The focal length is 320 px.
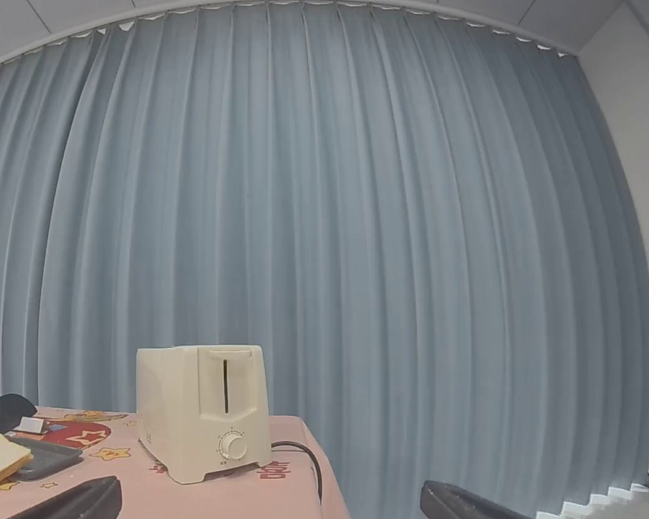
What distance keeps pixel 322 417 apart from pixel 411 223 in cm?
85.8

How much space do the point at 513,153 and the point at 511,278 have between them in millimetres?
656

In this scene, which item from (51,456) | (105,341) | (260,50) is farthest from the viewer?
(260,50)

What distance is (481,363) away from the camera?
1245mm

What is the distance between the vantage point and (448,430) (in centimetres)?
116.7

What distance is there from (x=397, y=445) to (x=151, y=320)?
43.95 inches

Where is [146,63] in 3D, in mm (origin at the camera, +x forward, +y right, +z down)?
(1479, -902, -1107)

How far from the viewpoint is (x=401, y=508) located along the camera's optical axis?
3.529ft

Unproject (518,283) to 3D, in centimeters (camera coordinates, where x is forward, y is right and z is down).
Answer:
(136.9, 87.8, 7.7)

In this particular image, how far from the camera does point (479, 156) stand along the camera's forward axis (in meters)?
1.514

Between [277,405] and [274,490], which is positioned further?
[277,405]

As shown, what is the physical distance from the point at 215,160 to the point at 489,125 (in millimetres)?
1364

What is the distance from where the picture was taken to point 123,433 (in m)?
0.447

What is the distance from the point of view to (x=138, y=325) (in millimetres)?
1114

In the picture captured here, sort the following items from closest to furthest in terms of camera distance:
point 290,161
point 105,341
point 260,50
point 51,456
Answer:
1. point 51,456
2. point 105,341
3. point 290,161
4. point 260,50

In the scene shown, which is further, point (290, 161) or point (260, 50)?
point (260, 50)

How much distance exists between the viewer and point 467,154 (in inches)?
59.59

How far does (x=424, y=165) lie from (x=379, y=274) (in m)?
0.569

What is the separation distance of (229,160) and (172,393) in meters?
1.206

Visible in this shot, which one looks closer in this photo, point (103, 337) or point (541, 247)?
point (103, 337)

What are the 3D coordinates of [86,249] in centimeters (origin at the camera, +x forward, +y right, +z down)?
(115.0, -99.7, -8.1)

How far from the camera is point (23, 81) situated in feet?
4.596

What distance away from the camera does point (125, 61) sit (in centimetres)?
145.4
